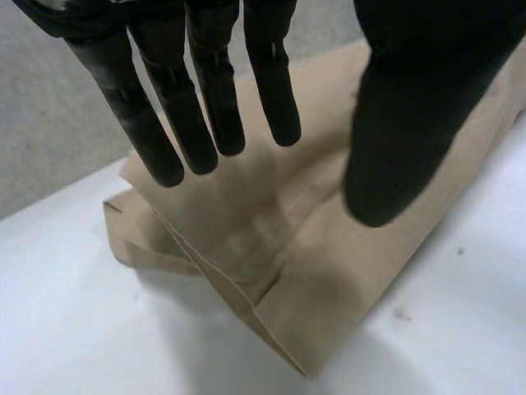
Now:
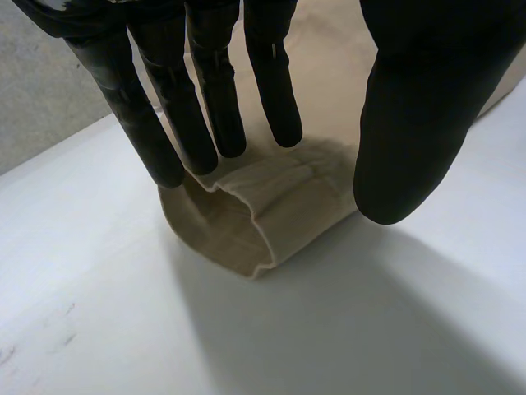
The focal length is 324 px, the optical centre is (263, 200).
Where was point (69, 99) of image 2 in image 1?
[15, 178]
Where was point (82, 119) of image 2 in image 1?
[28, 197]
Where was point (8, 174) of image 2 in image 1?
out of view
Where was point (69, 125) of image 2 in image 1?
[13, 203]
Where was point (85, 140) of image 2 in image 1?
[29, 220]
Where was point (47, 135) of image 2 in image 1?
out of view
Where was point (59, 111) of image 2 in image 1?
[3, 189]
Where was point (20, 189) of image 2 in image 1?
out of view
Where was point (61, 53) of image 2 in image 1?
[10, 135]
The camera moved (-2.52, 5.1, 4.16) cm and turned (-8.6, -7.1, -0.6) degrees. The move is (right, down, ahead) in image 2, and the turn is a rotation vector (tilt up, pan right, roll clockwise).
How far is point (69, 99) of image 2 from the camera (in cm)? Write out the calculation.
In image 1: (15, 178)
Lens distortion: small
With the camera's turn undone = (15, 178) rotated by (8.6, 7.1, 0.6) degrees = (70, 130)
Shift in y = 130 - 99 = 31 px
Pixels from centre = 130 - 200 = -70 px
Depth = (focal length · move down - pixels from centre · move ahead) / shift = (324 · 5.1 - (-70) · 4.16) / 31 = (1652.4 - (-291.2)) / 31 = 1943.6 / 31 = 62.7 cm
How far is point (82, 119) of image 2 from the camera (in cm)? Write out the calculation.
In image 1: (28, 197)
Lens distortion: small
With the camera's turn undone = (28, 197) rotated by (8.6, 7.1, 0.6) degrees = (82, 148)
Shift in y = 148 - 119 = 29 px
Pixels from centre = 148 - 200 = -52 px
Depth = (focal length · move down - pixels from centre · move ahead) / shift = (324 · 5.1 - (-52) · 4.16) / 29 = (1652.4 - (-216.32)) / 29 = 1868.72 / 29 = 64.4 cm
